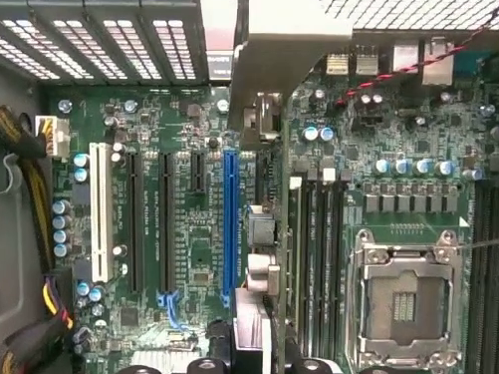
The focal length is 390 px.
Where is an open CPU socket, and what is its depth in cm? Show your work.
Pixel: (405, 301)
Edge pixels: (346, 304), (459, 305)
Apparent span = √((459 − 346)² + (305 − 304)²) = 113 px
True span ≈ 7.7 cm
Distance = focal length × true span ÷ apparent span = 390 × 7.7 ÷ 113 = 26.6 cm
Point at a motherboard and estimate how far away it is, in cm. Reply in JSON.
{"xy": [198, 246], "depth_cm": 25.6}
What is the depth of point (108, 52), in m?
0.190
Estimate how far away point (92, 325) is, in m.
0.259
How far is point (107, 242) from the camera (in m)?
0.244
